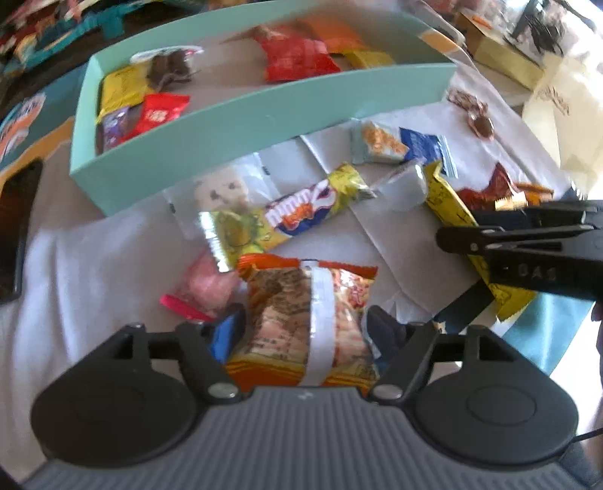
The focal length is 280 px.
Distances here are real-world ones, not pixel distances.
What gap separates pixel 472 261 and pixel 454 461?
187mm

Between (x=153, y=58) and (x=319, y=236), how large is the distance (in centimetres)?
28.9

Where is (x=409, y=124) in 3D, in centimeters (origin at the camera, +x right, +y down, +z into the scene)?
(11.0, -12.3, 26.1)

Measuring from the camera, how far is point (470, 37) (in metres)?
0.47

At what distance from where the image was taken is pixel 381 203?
0.698 feet

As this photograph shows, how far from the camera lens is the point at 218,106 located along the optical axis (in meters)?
0.17

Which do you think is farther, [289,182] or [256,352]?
[289,182]

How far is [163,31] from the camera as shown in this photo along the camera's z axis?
25.4 centimetres

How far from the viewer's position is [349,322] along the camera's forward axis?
0.402 ft

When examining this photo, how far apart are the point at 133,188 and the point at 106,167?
3.2 centimetres

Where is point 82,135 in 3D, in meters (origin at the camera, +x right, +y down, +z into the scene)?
(-0.187, -0.090, 0.168)

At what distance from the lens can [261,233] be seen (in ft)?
0.56

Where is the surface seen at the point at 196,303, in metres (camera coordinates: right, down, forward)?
(-0.066, 0.038, 0.160)

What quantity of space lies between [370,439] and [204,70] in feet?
1.20

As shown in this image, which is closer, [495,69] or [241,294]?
[241,294]

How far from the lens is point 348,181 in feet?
0.62

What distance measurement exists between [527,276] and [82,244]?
0.956 ft

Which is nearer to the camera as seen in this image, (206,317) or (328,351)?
(328,351)

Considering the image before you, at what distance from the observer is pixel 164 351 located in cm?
8.4

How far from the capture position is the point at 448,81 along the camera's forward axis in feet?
0.85

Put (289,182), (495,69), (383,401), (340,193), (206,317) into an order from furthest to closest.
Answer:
(495,69)
(289,182)
(340,193)
(206,317)
(383,401)

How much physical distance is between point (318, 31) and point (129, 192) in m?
0.32

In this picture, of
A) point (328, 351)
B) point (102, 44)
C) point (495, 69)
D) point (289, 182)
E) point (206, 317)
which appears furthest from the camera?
point (495, 69)
